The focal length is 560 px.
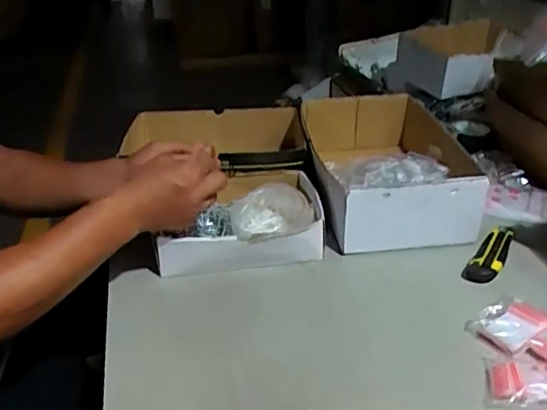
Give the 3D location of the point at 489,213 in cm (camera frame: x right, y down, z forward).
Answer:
(31.7, 1.3, 82.3)

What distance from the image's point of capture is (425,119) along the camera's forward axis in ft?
2.978

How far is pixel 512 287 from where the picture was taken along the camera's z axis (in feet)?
2.302

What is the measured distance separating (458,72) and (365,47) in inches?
13.99

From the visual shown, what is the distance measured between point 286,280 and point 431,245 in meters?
0.208

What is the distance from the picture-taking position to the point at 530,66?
0.883m

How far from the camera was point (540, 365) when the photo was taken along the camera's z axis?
0.571m

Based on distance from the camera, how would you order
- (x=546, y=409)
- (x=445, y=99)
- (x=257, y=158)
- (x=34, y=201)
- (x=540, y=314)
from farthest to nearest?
(x=445, y=99) > (x=34, y=201) > (x=257, y=158) > (x=540, y=314) > (x=546, y=409)

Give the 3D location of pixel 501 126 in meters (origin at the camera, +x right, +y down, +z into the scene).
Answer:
(0.408, -0.141, 0.999)

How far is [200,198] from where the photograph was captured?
67.0cm

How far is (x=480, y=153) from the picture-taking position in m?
0.974

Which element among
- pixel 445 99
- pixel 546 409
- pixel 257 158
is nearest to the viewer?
pixel 546 409

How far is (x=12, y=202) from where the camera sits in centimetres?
101.8

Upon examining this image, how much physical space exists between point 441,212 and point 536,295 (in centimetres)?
15.4

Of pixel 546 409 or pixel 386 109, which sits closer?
pixel 546 409

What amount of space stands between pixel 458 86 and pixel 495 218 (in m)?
0.379

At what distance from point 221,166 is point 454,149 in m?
0.354

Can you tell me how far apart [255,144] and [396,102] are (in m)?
0.276

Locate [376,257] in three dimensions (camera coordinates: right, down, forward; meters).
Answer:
(0.141, 0.072, 0.768)

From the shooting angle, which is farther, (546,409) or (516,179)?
(516,179)

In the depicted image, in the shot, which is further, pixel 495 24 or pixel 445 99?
pixel 495 24

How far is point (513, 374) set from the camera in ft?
1.886

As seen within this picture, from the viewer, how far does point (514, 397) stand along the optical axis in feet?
1.801
